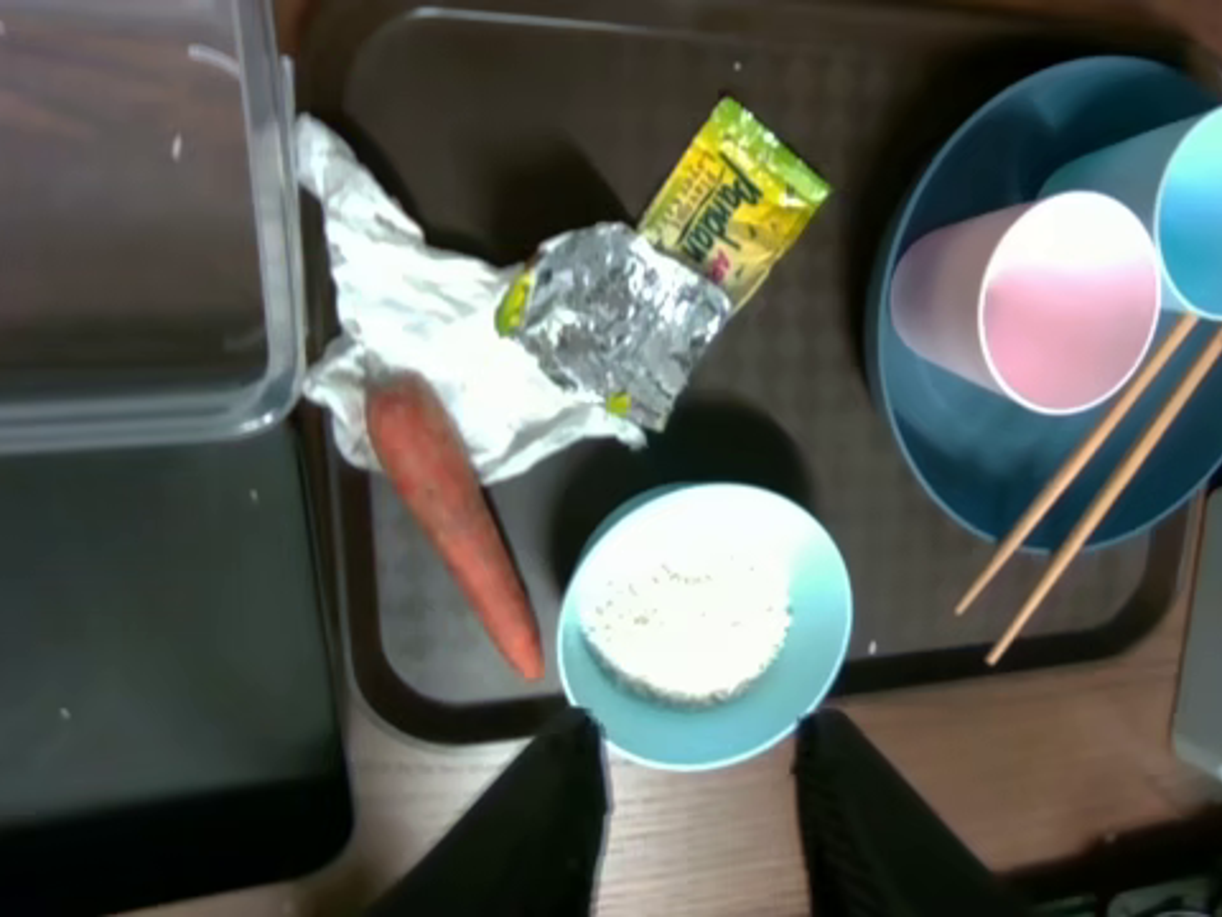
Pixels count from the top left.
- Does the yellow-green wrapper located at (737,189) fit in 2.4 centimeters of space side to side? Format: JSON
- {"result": false}
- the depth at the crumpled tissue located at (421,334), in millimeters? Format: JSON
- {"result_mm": 300}
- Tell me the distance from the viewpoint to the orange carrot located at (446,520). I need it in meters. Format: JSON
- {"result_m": 0.304}
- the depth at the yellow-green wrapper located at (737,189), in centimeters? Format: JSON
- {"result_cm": 33.4}
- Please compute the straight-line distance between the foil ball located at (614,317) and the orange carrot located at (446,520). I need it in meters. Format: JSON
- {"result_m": 0.097}
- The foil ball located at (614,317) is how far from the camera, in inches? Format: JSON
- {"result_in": 12.1}
